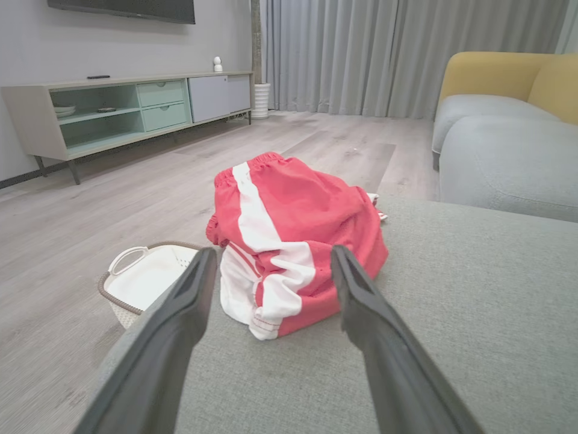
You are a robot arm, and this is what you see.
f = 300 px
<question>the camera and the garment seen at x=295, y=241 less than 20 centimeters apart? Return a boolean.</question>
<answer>false</answer>
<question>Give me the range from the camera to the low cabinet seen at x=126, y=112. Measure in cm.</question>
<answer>189.9</answer>
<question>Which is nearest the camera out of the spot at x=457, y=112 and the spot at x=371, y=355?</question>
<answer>spot at x=371, y=355</answer>
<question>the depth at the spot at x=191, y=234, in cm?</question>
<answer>113.7</answer>
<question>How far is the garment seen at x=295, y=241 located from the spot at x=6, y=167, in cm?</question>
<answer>205.3</answer>
